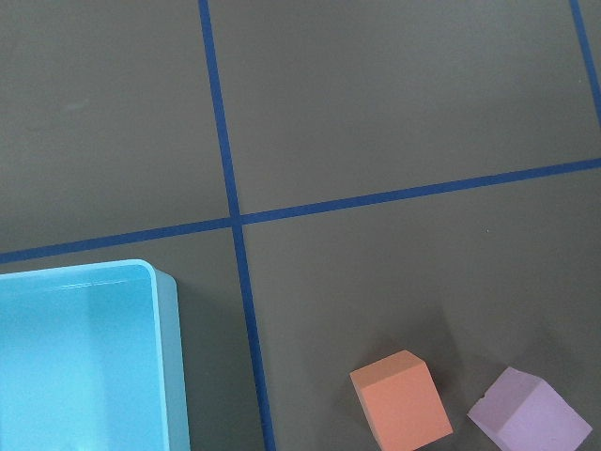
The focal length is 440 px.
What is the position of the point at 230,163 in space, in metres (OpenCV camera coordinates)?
(-0.072, -0.066, 0.446)

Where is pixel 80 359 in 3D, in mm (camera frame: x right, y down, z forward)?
(-211, 126, 417)

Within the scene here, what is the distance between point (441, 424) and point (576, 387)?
0.174m

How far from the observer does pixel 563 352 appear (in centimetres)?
44.0

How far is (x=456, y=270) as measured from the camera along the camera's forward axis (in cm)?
44.4

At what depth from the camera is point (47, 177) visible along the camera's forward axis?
43.7 centimetres

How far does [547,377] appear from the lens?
437 millimetres

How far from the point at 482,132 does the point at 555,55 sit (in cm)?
12.4

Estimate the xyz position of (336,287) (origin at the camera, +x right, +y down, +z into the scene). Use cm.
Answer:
(3.6, 6.1, 43.7)

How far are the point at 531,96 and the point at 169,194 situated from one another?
1.299ft

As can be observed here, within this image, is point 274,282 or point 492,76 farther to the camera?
point 492,76

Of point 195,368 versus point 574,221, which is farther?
point 574,221

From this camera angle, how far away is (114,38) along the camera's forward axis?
0.455 m

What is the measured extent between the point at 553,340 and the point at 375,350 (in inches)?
7.21

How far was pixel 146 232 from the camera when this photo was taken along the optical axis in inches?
17.13

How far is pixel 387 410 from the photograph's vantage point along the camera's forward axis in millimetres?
367

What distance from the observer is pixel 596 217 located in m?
0.457

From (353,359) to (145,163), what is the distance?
0.287 m

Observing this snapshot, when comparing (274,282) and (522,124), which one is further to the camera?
(522,124)

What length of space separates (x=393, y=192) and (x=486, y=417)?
0.229 m

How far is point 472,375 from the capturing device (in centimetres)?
43.4
